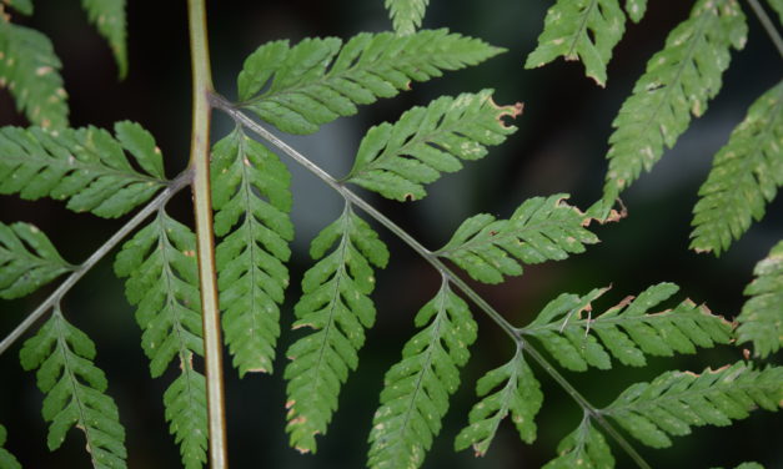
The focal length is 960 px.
- I want to know how far the curved leaflet seen at <345, 74> is from the camera. Report lengths in cm. A rough figure will do.
- Approx. 23 centimeters.
- From where this photo was taken, how far away is the surface at <781, 265>, in cm? A rough figure will do.
- Approx. 21 centimeters.
- Depth to the surface at <641, 115>, please. Report lengths in cm. A rough figure will do.
- Approx. 21 centimeters.
- Report the depth value at the surface at <596, 348>. Report lengths in cm. A rough figure will do.
- Approx. 23 centimeters.
- I want to know how far the surface at <508, 262> is from the camera. Report lengths in cm. A rough figure will do.
- Approx. 23 centimeters.
- Checking: how far is the surface at <596, 348> from the curved leaflet seen at <345, 74>, in cm? A rough figure will do.
- Approx. 9 centimeters.
